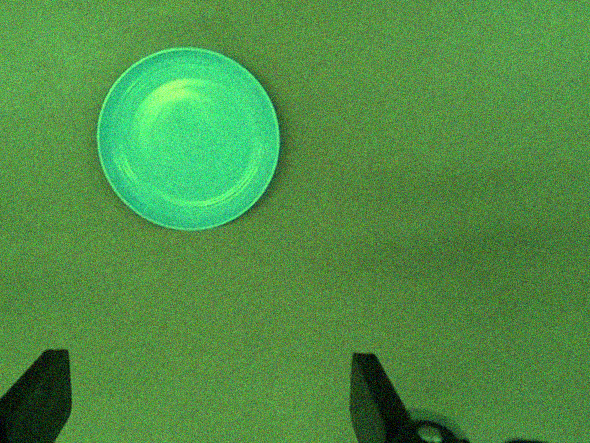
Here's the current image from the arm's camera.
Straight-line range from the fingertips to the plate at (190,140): 15 inches.
